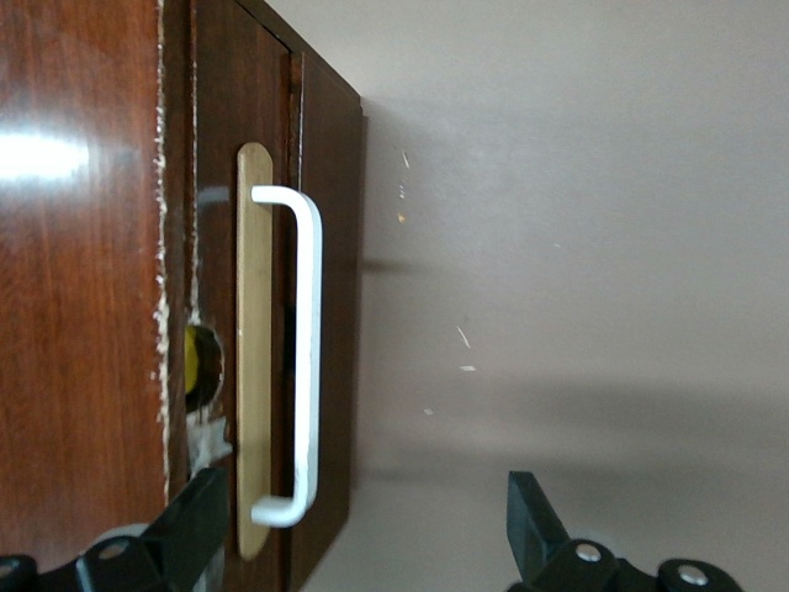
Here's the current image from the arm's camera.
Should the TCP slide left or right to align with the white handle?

left

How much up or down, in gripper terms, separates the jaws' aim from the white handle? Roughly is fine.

down by 45 millimetres

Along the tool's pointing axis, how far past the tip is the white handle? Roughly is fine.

about 63 millimetres

